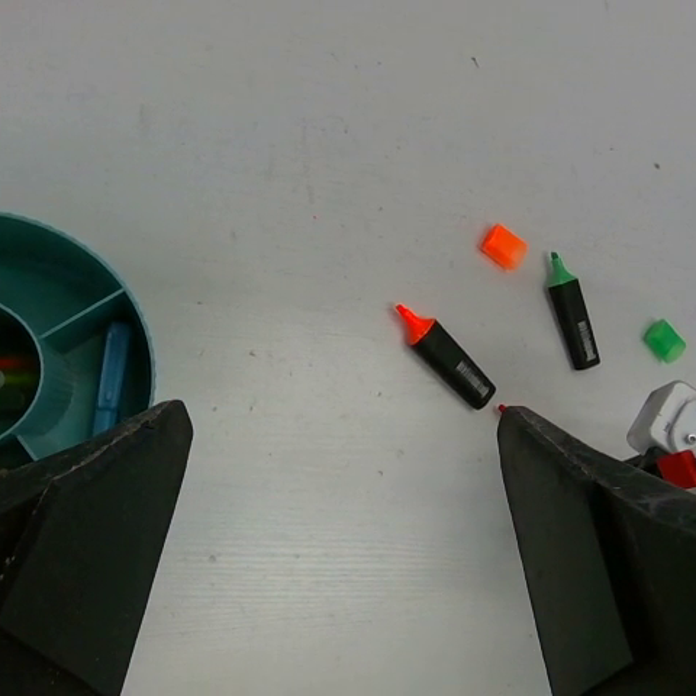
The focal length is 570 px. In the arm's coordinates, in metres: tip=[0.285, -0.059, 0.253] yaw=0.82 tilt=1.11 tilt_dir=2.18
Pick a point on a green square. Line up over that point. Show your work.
Green square: pixel (660, 337)
Where the gripper would land: (215, 439)
Offset right in the picture ≈ 0.373 m
Offset up in the picture ≈ 0.093 m
Picture right, in the arm's axes = (cos(yaw), sin(yaw)) = (cos(0.82), sin(0.82)) = (0.682, 0.731)
Picture up, in the arm's axes = (-sin(yaw), cos(yaw)) = (-0.731, 0.682)
Move = offset right × picture right + offset up × picture up = 0.373 × (0.682, 0.731) + 0.093 × (-0.731, 0.682) = (0.186, 0.336) m
Target = tip + move = (0.285, -0.059) + (0.186, 0.336) = (0.471, 0.277) m
Distance to move = √(0.186² + 0.336²) = 0.384 m
Lined up already (within 0.02 m)? 0.384 ≥ 0.02, so no
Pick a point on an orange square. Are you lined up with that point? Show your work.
Orange square: pixel (503, 247)
Where the gripper would land: (215, 439)
Offset right in the picture ≈ 0.212 m
Offset up in the picture ≈ 0.151 m
Picture right, in the arm's axes = (cos(yaw), sin(yaw)) = (cos(0.82), sin(0.82)) = (0.682, 0.731)
Picture up, in the arm's axes = (-sin(yaw), cos(yaw)) = (-0.731, 0.682)
Move = offset right × picture right + offset up × picture up = 0.212 × (0.682, 0.731) + 0.151 × (-0.731, 0.682) = (0.034, 0.258) m
Target = tip + move = (0.285, -0.059) + (0.034, 0.258) = (0.319, 0.199) m
Distance to move = √(0.034² + 0.258²) = 0.260 m
Lined up (within 0.02 m)? 0.260 ≥ 0.02, so no
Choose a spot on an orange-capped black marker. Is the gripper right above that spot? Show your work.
Orange-capped black marker: pixel (428, 340)
Where the gripper would land: (215, 439)
Offset right in the picture ≈ 0.143 m
Offset up in the picture ≈ 0.072 m
Picture right, in the arm's axes = (cos(yaw), sin(yaw)) = (cos(0.82), sin(0.82)) = (0.682, 0.731)
Picture up, in the arm's axes = (-sin(yaw), cos(yaw)) = (-0.731, 0.682)
Move = offset right × picture right + offset up × picture up = 0.143 × (0.682, 0.731) + 0.072 × (-0.731, 0.682) = (0.045, 0.154) m
Target = tip + move = (0.285, -0.059) + (0.045, 0.154) = (0.330, 0.095) m
Distance to move = √(0.045² + 0.154²) = 0.160 m
Lined up (within 0.02 m)? 0.160 ≥ 0.02, so no
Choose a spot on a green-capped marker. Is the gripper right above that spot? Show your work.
Green-capped marker: pixel (567, 300)
Where the gripper would land: (215, 439)
Offset right in the picture ≈ 0.270 m
Offset up in the picture ≈ 0.114 m
Picture right, in the arm's axes = (cos(yaw), sin(yaw)) = (cos(0.82), sin(0.82)) = (0.682, 0.731)
Picture up, in the arm's axes = (-sin(yaw), cos(yaw)) = (-0.731, 0.682)
Move = offset right × picture right + offset up × picture up = 0.270 × (0.682, 0.731) + 0.114 × (-0.731, 0.682) = (0.101, 0.275) m
Target = tip + move = (0.285, -0.059) + (0.101, 0.275) = (0.386, 0.216) m
Distance to move = √(0.101² + 0.275²) = 0.293 m
Lined up (within 0.02 m)? 0.293 ≥ 0.02, so no
